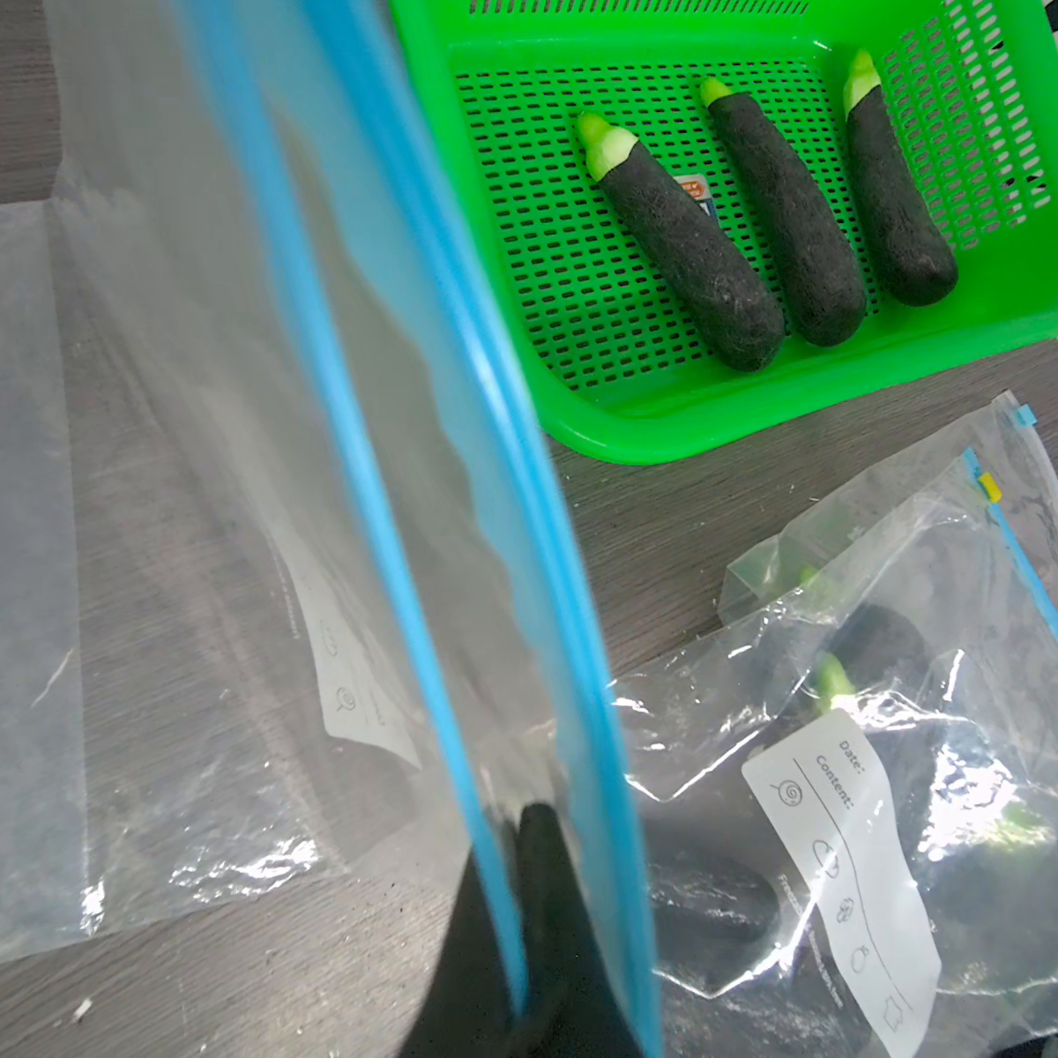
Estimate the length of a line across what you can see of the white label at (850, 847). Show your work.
Actual size ≈ 12.7 cm
Edge pixels: (795, 734), (930, 1011)
Apparent size = √((930 - 795)² + (1011 - 734)²) = 308 px
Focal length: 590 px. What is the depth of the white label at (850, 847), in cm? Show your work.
Distance from the camera = focal length × actual size / apparent size = 590 × 12.7 / 308 = 24.3 cm
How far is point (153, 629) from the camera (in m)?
0.234
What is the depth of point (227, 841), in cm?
23.5
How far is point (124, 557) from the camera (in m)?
0.233
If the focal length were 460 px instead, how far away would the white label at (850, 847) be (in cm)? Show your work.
Distance from the camera = focal length × actual size / apparent size = 460 × 12.7 / 308 = 19.0 cm
